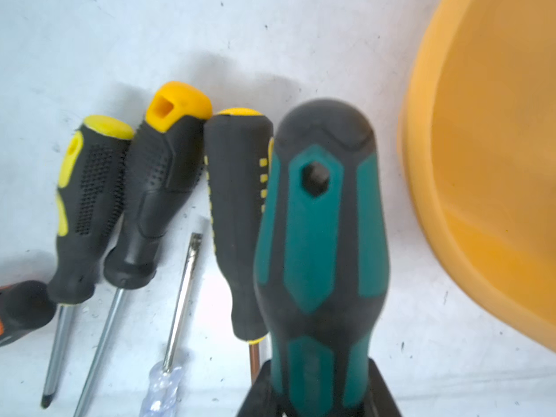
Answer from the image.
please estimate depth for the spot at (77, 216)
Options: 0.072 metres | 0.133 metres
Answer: 0.133 metres
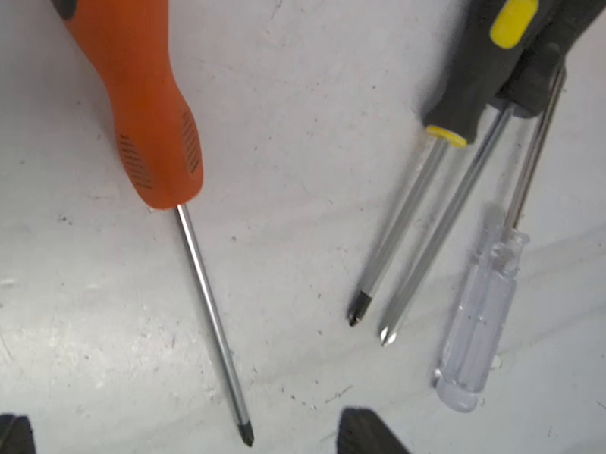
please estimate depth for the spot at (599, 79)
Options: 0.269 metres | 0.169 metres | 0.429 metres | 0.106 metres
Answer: 0.269 metres
